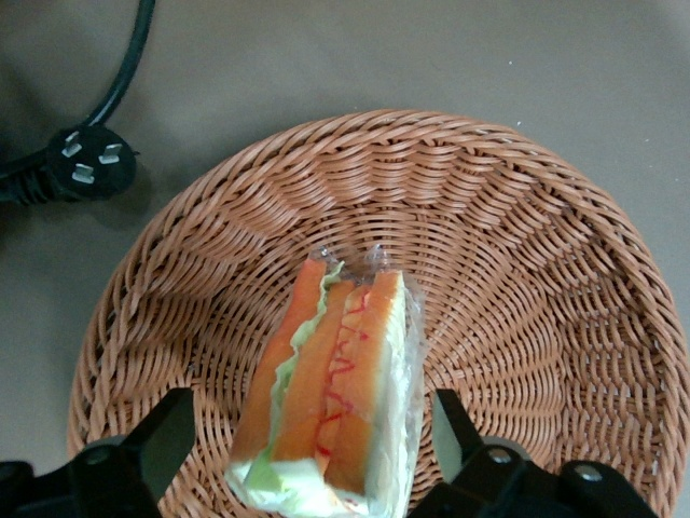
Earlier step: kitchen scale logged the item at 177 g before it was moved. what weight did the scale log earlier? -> The scale logged 177 g.
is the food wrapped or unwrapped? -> It's wrapped in clear plastic.
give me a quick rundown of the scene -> A round woven basket sits on a plain grey surface with a plastic-wrapped sandwich inside it. A black power plug on a cable lies to the upper left, and two black gripper fingers reach in from the bottom edge.
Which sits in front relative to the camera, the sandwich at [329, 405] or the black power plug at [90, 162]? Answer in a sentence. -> The sandwich at [329, 405] and the black power plug at [90, 162] differ in depth, and the closer of them is the sandwich.
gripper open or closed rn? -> The gripper is open.
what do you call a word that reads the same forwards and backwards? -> A palindrome
